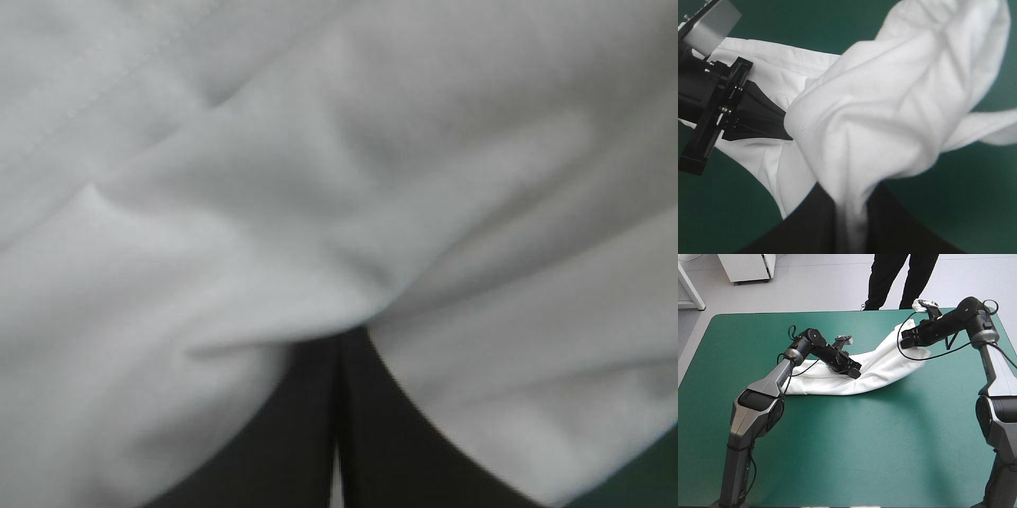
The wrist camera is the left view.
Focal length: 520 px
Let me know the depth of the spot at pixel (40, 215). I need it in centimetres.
Maybe 10 centimetres.
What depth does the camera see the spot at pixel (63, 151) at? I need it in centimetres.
Looks like 10 centimetres.
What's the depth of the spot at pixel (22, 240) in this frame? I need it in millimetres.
About 95 millimetres from the camera.
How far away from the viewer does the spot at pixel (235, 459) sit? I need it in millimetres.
Roughly 68 millimetres.
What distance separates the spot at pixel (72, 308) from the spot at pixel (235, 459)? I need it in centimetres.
My estimate is 5 centimetres.
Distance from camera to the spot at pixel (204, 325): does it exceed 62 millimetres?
Yes
